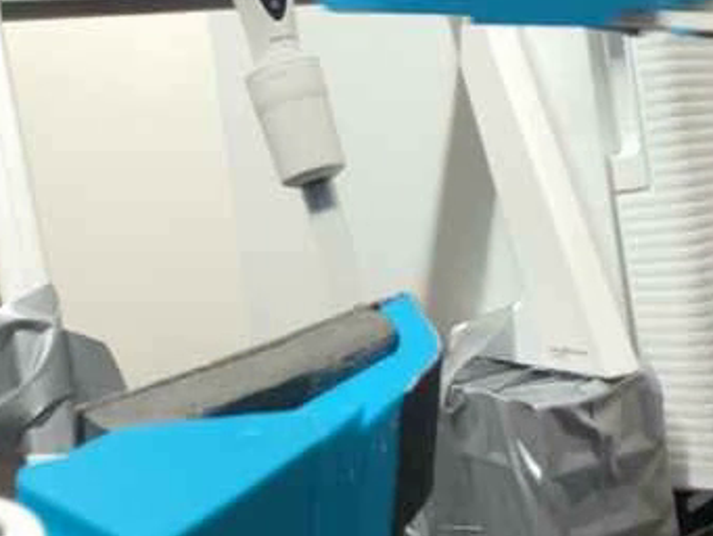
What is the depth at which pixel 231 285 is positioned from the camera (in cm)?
81.7

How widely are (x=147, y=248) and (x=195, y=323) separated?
8.0cm

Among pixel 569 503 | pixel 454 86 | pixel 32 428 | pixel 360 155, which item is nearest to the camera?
pixel 32 428

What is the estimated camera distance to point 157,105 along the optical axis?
0.78 metres

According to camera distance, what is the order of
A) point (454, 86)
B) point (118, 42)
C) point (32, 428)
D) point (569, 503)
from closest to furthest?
point (32, 428), point (569, 503), point (454, 86), point (118, 42)

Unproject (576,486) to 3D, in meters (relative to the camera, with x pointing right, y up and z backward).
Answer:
(0.109, -0.109, -0.478)

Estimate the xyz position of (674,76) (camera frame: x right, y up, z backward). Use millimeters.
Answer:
(177, 108, -517)

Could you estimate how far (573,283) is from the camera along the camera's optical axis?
1.641 ft

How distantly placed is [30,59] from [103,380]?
0.46 metres

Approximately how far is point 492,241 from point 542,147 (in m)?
0.10

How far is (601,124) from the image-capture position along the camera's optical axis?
53.4cm

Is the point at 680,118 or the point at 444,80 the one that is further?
the point at 444,80

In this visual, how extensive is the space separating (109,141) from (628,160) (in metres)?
0.44

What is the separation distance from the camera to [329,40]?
2.211ft

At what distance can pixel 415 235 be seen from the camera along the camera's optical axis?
64.1 centimetres

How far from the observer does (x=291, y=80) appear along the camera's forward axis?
1.450ft

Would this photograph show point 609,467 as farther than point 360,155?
No

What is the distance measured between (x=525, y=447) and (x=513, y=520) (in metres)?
0.04

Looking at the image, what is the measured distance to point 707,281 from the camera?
20.70 inches

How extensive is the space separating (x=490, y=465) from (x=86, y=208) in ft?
1.39

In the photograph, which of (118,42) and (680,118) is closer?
(680,118)

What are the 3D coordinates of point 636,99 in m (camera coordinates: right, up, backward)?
(0.158, 0.096, -0.524)

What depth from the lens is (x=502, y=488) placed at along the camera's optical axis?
49.2 centimetres
